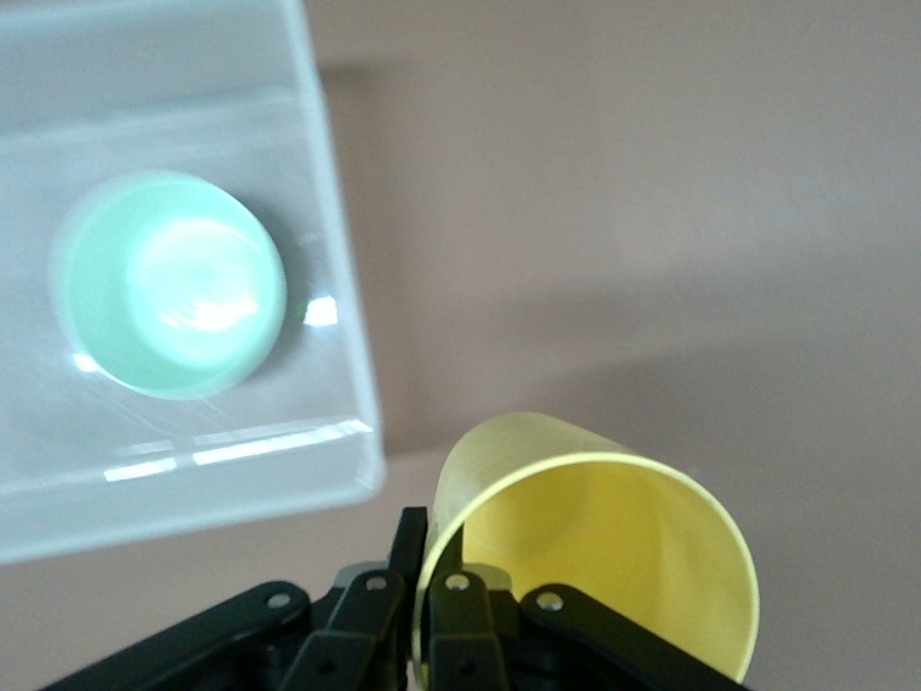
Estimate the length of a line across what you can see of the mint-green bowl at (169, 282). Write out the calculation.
Actual size ≈ 12.1 cm
Edges: (95, 362), (246, 210)
Size in pixels = √((246 − 95)² + (362 − 210)²) = 214 px
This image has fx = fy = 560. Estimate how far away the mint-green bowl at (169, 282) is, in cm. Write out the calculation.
Depth = focal length × actual size ÷ size in pixels = 560 × 12.1 ÷ 214 = 31.7 cm
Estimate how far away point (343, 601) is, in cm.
11.2
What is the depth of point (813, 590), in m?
0.38
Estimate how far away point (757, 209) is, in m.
0.36
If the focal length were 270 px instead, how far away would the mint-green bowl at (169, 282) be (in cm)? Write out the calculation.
Depth = focal length × actual size ÷ size in pixels = 270 × 12.1 ÷ 214 = 15.3 cm
